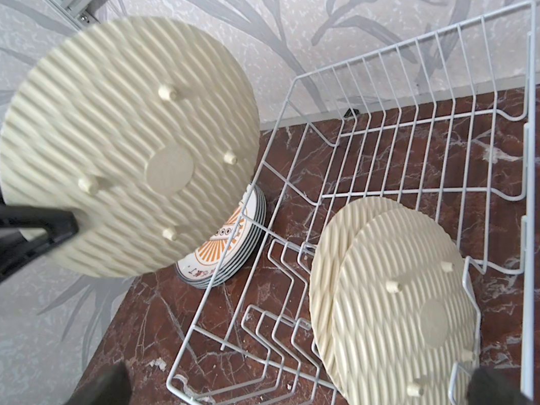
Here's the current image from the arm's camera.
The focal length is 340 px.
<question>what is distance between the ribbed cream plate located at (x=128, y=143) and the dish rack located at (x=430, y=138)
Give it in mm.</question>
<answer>403</answer>
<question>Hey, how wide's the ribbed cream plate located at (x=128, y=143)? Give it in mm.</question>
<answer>141</answer>
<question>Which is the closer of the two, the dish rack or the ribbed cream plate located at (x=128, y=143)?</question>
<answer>ribbed cream plate</answer>
